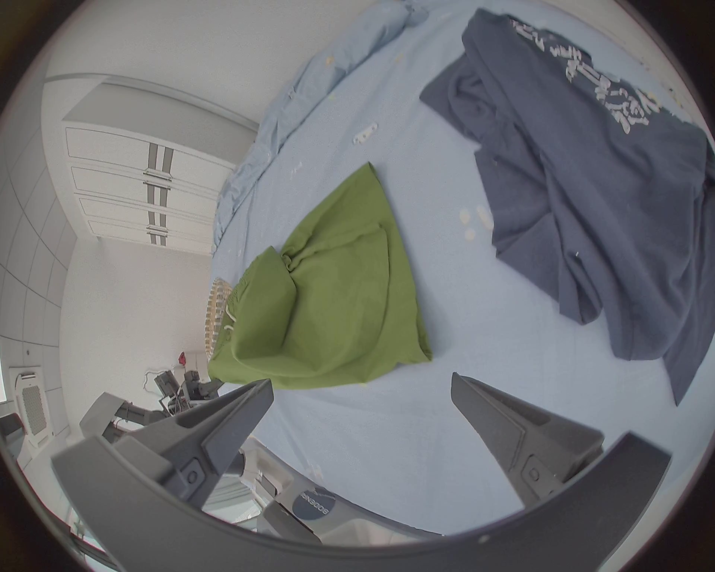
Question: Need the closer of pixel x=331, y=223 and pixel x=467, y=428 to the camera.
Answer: Pixel x=467, y=428.

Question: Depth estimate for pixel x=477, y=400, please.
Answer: Around 0.07m.

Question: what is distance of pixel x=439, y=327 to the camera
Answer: Around 0.17m.

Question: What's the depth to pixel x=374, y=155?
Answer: Around 0.25m.

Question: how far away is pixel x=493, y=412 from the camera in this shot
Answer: Around 0.06m.

